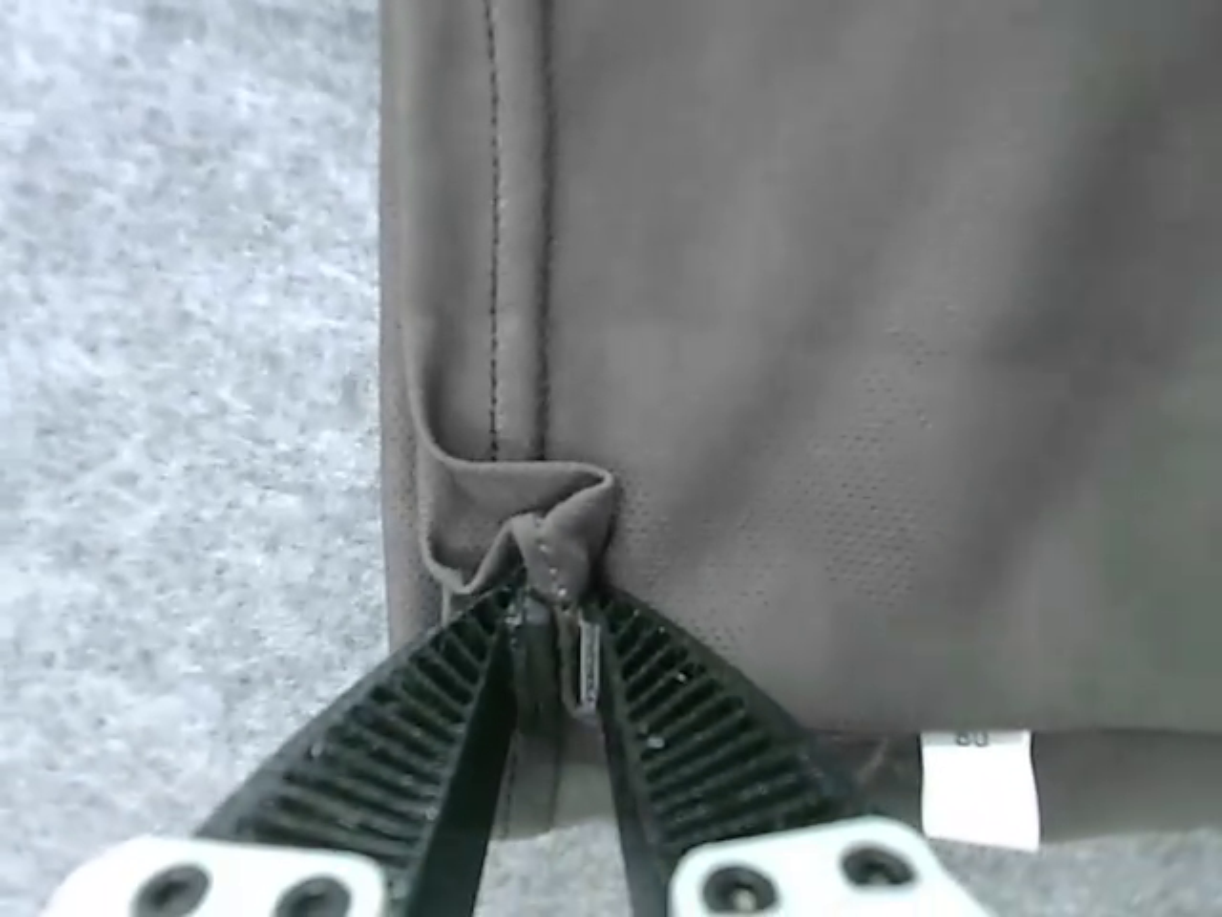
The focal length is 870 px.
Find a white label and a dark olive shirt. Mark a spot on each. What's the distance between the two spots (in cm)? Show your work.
White label: pixel (974, 784), depth: about 12.6 cm
Dark olive shirt: pixel (821, 342), depth: about 11.3 cm
Offset in the image plane: about 6.7 cm
Depth offset = 12.6 - 11.3 = 1.3 cm
Distance = sqrt(offset in the image plane^2 + depth offset^2) = sqrt(6.7^2 + 1.3^2) = 6.8 cm
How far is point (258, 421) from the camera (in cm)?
12.2
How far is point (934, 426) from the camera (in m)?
0.114
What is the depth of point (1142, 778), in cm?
12.4
